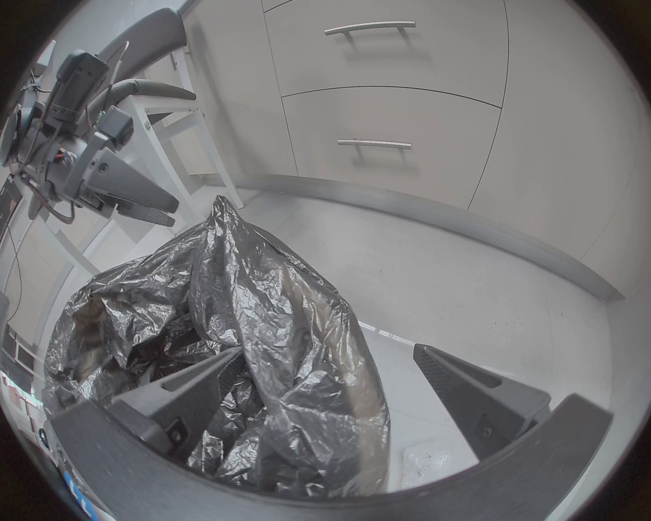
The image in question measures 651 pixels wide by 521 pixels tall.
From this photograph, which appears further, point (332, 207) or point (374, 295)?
point (332, 207)

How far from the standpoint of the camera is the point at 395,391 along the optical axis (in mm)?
237

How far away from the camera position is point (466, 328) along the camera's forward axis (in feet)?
0.91

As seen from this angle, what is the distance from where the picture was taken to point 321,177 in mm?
464

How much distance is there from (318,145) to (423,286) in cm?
41.5

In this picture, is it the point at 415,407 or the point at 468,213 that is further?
the point at 468,213

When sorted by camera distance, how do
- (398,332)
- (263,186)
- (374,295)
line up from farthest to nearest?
(263,186) > (374,295) > (398,332)

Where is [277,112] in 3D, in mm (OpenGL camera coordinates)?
(-124, 377, -356)

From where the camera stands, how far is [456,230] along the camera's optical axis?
432mm

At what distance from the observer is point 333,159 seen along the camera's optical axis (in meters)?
0.40

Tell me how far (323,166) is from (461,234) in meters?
0.44

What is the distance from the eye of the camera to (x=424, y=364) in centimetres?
7.7

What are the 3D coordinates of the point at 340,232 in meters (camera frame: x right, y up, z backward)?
(0.039, 0.077, -0.483)

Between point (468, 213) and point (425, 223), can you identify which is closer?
point (468, 213)

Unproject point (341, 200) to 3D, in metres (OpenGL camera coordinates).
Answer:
(0.053, 0.201, -0.571)

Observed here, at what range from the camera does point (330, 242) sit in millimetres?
463

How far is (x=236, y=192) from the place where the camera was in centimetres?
59.3

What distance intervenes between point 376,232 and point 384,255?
0.09 m

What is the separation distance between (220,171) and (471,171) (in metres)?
0.71

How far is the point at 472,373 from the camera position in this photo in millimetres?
49

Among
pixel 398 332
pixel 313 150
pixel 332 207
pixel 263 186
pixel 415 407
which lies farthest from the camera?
pixel 263 186

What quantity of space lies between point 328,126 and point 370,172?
0.476 feet

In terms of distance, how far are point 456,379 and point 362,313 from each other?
0.28 m
